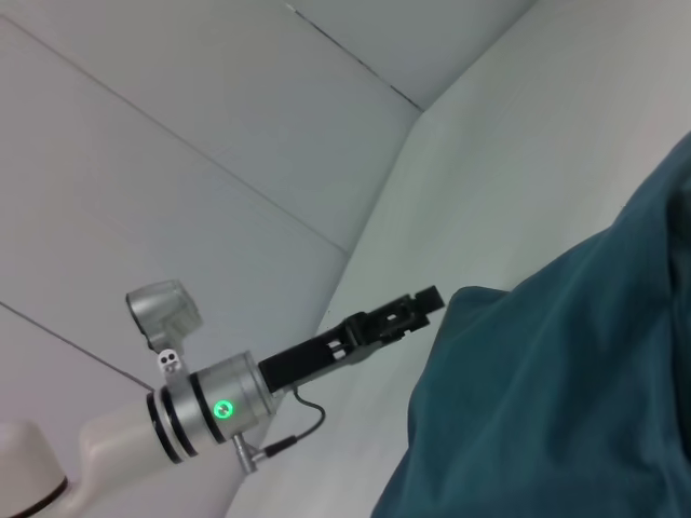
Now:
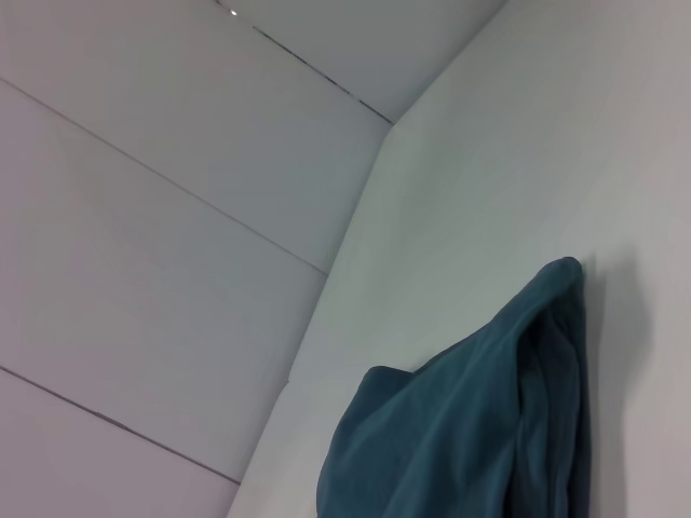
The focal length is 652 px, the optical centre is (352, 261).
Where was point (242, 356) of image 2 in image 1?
[264, 328]
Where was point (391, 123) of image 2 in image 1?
[421, 110]
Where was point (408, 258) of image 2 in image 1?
[433, 239]
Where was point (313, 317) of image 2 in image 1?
[335, 295]
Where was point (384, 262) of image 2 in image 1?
[409, 243]
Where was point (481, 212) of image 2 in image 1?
[508, 195]
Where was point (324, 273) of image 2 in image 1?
[347, 253]
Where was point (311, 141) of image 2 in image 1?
[342, 123]
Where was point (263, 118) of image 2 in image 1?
[297, 98]
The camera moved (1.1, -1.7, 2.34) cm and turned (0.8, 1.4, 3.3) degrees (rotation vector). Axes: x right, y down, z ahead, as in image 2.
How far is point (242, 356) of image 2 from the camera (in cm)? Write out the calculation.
Same point in image 1: (264, 328)
Lens distortion: small
Without the rotation = (264, 328) rotated by (-0.8, -1.4, -3.3) degrees = (252, 343)
Parallax in y = 343 - 356 = -13 px
Pixels from centre = 343 - 261 = 82 px
Depth = (focal length * move down - pixels from centre * move ahead) / parallax = (652 * (-1.7) - 82 * 2.34) / (-13) = (-1108.4 - 191.88) / (-13) = -1300.28 / (-13) = 100.0 cm
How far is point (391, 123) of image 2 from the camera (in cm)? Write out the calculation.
Same point in image 1: (421, 110)
Lens distortion: small
Without the rotation = (421, 110) rotated by (-0.8, -1.4, -3.3) degrees = (396, 117)
Parallax in y = 117 - 123 = -6 px, too small to triangulate
Depth by eye: about 130.4 cm
